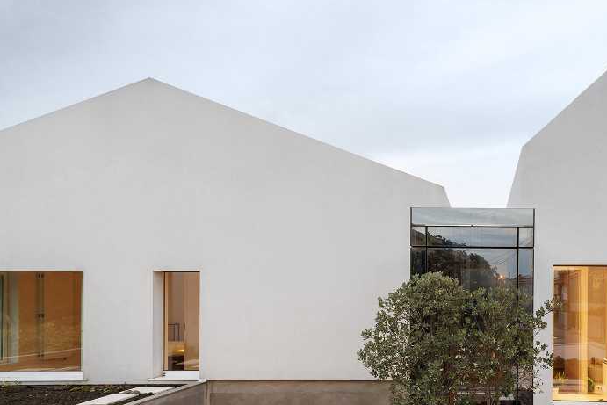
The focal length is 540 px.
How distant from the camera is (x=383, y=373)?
4918mm

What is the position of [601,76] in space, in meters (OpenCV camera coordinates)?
(4.87, -2.05, 9.34)

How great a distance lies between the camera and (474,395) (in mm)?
5069

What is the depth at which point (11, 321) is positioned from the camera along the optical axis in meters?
10.8

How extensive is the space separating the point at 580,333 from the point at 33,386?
9.71 metres

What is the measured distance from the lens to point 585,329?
30.7ft

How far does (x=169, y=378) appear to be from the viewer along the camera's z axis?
10.2m

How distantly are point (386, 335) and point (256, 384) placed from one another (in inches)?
213

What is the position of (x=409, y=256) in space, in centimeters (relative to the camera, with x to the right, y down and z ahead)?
(185, 97, 966)

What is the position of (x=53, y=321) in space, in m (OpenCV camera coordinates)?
(-5.08, 2.41, 10.68)

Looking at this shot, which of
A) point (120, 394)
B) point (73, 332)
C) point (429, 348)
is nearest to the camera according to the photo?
point (429, 348)

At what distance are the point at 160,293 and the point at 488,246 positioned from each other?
606 centimetres

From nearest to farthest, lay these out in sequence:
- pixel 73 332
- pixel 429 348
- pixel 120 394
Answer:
1. pixel 429 348
2. pixel 120 394
3. pixel 73 332

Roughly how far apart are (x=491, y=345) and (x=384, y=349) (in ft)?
3.03

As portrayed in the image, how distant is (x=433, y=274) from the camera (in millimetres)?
5262

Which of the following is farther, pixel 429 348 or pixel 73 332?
pixel 73 332

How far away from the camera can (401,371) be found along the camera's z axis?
4.94 metres

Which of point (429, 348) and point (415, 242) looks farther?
point (415, 242)

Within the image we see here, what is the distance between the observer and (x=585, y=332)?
936 cm

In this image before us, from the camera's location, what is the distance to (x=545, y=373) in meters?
8.95

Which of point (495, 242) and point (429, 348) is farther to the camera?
point (495, 242)

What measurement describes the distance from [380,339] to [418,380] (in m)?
0.48

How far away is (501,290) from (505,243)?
381 centimetres
